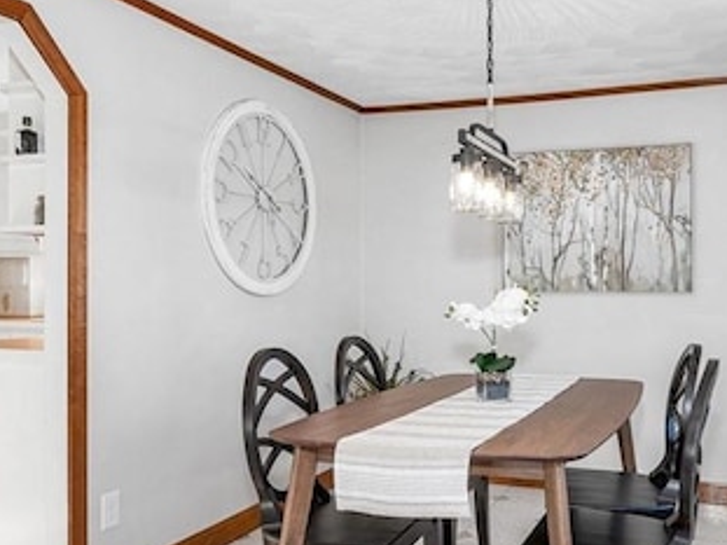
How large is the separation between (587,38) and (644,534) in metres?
2.21

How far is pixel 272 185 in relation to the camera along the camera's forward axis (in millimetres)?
4072

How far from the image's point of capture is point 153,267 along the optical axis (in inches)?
127

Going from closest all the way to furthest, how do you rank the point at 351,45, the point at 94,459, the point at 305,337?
the point at 94,459, the point at 351,45, the point at 305,337

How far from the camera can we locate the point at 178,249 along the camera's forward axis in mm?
3371

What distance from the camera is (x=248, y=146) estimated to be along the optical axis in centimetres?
388

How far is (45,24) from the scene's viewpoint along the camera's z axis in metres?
2.79

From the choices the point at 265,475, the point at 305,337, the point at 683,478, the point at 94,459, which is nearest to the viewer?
the point at 683,478

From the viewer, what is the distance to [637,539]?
7.06ft

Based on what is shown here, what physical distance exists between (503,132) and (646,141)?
0.85 metres

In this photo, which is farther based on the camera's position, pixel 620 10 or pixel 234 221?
pixel 234 221

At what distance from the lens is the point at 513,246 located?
444cm

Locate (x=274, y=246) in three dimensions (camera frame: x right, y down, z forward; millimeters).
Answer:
(-446, -132, 4079)

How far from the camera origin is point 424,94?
4523 millimetres

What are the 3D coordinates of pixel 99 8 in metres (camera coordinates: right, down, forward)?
(-0.96, -0.98, 3.01)

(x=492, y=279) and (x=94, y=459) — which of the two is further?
(x=492, y=279)

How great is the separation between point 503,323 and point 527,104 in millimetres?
2159

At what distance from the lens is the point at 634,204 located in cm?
413

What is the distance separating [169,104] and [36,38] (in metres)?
0.67

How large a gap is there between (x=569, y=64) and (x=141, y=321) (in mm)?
2368

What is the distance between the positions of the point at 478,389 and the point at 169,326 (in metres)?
1.34

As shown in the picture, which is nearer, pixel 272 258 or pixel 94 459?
pixel 94 459

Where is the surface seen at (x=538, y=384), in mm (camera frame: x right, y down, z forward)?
(737, 469, 3104)
